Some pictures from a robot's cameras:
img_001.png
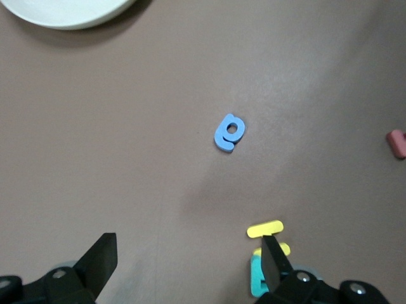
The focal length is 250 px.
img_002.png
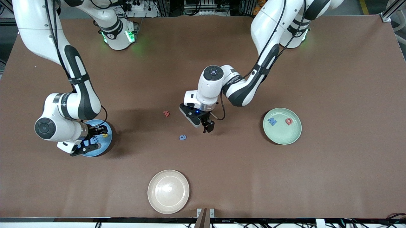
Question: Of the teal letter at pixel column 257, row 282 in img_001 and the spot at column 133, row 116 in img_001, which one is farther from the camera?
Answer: The spot at column 133, row 116 in img_001

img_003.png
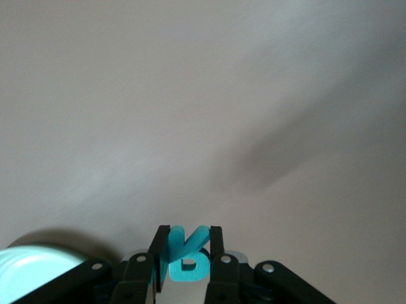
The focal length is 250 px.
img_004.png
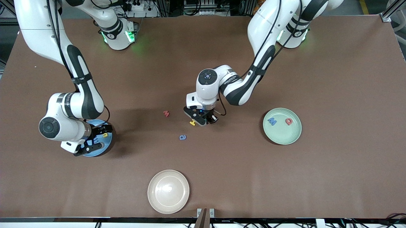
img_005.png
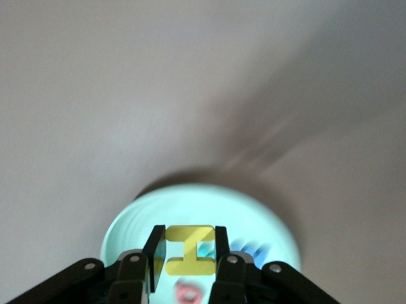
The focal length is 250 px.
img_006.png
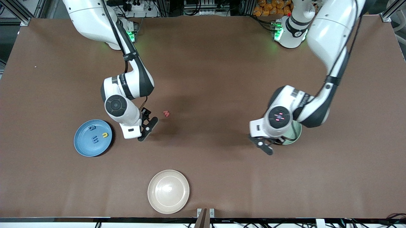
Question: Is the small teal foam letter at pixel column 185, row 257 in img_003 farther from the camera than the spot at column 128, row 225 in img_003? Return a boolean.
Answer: False

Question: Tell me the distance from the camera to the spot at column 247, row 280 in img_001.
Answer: 21.3 centimeters

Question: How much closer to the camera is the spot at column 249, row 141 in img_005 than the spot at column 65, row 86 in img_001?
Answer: 4.1 centimeters

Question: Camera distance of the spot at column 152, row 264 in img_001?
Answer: 22.4 centimeters

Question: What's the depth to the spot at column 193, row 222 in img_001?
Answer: 22.7 centimeters

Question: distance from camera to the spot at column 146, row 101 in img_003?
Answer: 23.7 centimeters

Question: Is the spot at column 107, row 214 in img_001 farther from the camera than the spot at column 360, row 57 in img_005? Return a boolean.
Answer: True

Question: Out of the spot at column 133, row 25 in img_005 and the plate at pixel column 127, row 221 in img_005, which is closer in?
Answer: The spot at column 133, row 25 in img_005

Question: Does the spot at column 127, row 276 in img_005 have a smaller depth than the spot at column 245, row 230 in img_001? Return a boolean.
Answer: True

